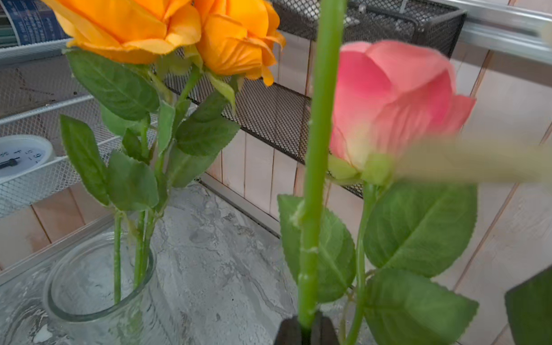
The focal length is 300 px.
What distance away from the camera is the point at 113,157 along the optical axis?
0.699 ft

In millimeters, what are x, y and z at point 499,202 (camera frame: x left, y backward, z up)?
(-265, -331, -32)

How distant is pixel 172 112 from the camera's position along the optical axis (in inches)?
7.73

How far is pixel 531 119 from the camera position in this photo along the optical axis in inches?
11.01

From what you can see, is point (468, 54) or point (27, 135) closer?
point (468, 54)

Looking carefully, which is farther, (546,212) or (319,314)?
(546,212)

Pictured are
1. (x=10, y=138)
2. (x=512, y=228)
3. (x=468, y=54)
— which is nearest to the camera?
(x=468, y=54)

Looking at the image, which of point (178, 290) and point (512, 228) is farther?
point (178, 290)

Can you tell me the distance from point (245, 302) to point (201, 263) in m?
0.10

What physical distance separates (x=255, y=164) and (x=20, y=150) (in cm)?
33.2

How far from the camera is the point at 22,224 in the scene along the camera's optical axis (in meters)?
0.52

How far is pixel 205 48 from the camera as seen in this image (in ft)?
0.59

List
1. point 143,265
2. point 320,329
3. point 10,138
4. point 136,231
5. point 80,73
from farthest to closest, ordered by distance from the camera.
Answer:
point 10,138, point 143,265, point 136,231, point 80,73, point 320,329

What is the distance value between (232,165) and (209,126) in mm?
402

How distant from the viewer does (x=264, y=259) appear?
51.9 centimetres

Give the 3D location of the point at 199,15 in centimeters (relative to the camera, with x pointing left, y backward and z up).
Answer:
(4.1, -16.9, 8.1)

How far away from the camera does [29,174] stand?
1.307ft

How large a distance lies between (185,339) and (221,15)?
1.281 feet

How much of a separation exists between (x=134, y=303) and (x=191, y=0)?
21.3 cm

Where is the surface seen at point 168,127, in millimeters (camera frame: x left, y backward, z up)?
(68, -204, 28)

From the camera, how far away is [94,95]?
0.612 ft

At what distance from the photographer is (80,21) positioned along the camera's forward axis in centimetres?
14.1
